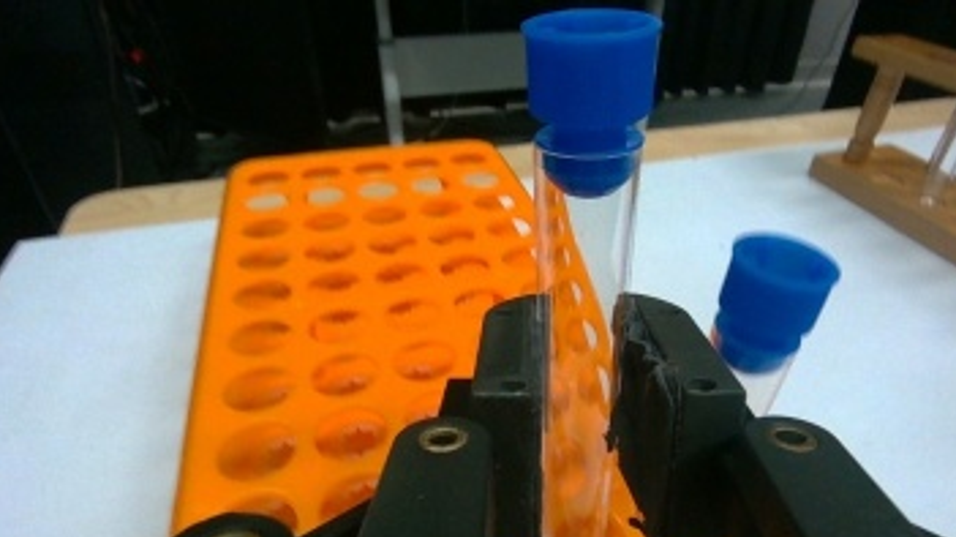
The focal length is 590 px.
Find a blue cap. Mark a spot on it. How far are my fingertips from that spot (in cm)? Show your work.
Where the fingertips would meet: at (575, 367), depth ≈ 11.4 cm
Blue cap: at (780, 273), depth ≈ 9.4 cm
Forward = object depth − fingertip depth = 9.4 − 11.4 = -2.0 cm
Right of the fingertips ≈ 3.1 cm
Down from the fingertips ≈ -1.6 cm
Straight-line distance = √(forward² + right² + down²) = √((-2.0)² + 3.1² + (-1.6)²) = 4.0 cm
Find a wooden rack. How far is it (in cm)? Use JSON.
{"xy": [872, 173], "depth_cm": 36.5}
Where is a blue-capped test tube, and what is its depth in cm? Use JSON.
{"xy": [592, 47], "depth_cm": 5.5}
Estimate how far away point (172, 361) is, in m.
0.238
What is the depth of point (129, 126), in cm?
119.6
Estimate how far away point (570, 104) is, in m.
0.059
